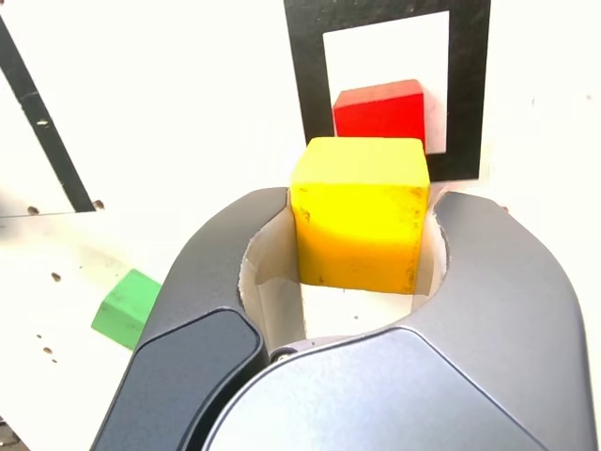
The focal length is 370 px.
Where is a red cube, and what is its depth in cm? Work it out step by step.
Pixel: (387, 110)
Edges: (333, 118), (423, 114)
Apparent size = √((423 - 333)² + (118 - 114)²) = 90 px
Real size ≈ 4.1 cm
Distance = focal length × real size / apparent size = 370 × 4.1 / 90 = 16.9 cm
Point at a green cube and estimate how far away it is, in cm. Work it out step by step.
Pixel: (122, 315)
Edges: (111, 338), (143, 274)
Apparent size = √((143 - 111)² + (338 - 274)²) = 72 px
Real size ≈ 5.4 cm
Distance = focal length × real size / apparent size = 370 × 5.4 / 72 = 27.8 cm
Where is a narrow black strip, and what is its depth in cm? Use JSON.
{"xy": [36, 108], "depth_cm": 24.3}
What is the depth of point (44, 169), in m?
0.27
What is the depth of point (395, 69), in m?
0.19
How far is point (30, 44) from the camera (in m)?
0.22
